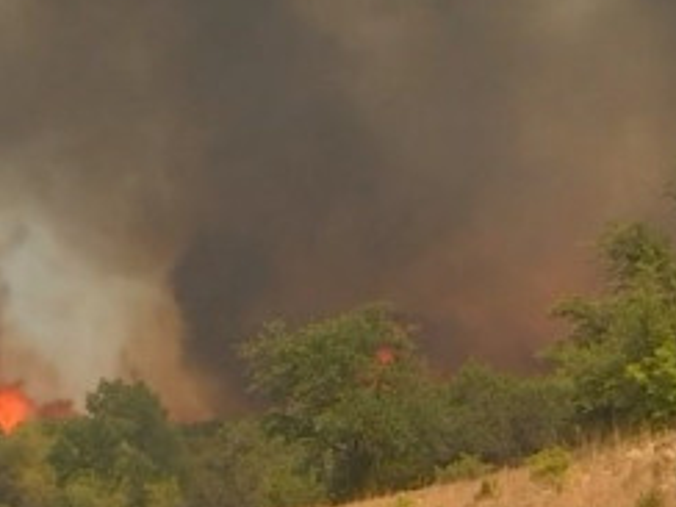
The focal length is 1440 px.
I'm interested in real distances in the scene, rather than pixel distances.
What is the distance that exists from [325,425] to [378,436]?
8.59 feet

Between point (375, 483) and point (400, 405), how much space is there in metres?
4.75

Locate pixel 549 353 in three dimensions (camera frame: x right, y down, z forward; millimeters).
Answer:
(8209, 3912, 56967)

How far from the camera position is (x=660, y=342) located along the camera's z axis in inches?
1926

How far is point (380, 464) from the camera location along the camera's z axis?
229 ft

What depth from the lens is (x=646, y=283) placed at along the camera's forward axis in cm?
5660

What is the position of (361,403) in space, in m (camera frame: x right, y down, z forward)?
(1.13, 7.27, 70.09)

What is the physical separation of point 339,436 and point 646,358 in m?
24.7

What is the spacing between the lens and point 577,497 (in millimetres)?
33520

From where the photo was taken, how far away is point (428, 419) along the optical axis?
70.8 meters

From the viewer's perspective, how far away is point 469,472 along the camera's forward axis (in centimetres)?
5284

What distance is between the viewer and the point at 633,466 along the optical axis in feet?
112

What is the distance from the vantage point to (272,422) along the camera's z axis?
242 ft

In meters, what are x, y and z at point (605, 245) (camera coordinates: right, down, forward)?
(11.21, -0.31, 62.20)

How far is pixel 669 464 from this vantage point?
32704 millimetres
